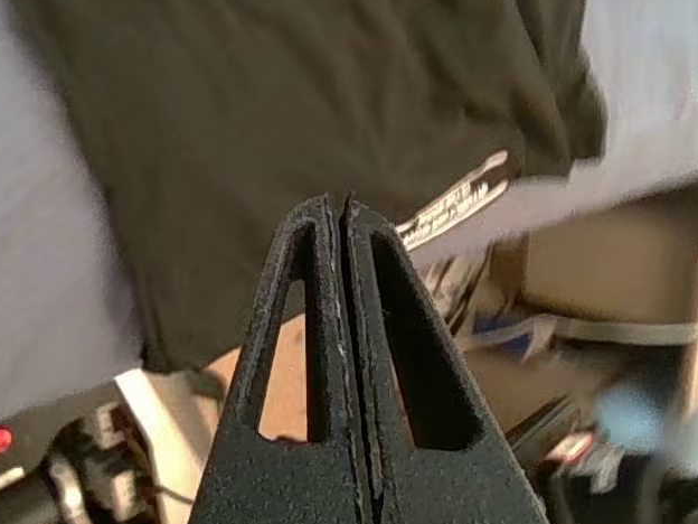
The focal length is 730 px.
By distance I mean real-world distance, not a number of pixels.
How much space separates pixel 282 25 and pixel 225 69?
0.041m

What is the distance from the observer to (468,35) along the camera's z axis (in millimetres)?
451

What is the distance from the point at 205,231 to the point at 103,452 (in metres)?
0.568

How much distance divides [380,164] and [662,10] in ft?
1.381

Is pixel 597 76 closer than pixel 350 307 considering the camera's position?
No

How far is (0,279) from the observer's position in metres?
0.291

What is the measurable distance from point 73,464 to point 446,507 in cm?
80.3

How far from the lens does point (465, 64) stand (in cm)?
46.3

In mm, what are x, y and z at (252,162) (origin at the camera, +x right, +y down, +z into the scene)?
(-50, -50, 366)

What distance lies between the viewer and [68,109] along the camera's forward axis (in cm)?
28.4

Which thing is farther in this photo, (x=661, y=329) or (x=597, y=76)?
(x=661, y=329)

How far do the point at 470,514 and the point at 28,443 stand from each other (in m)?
0.697

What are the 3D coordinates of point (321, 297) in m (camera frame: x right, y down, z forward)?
(-0.004, 0.005, 0.102)

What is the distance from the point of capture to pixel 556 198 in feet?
2.229

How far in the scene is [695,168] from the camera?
0.951 meters

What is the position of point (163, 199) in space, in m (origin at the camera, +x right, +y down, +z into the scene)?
(-0.086, -0.029, 0.329)

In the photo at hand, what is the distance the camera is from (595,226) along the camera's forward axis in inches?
57.57

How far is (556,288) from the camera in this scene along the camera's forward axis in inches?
61.42

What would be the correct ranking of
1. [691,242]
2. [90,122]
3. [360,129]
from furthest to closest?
1. [691,242]
2. [360,129]
3. [90,122]

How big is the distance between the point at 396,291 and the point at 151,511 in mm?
839

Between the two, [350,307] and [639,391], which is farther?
[639,391]

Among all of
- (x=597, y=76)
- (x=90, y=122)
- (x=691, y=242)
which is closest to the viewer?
(x=90, y=122)

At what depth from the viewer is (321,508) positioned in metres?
0.074
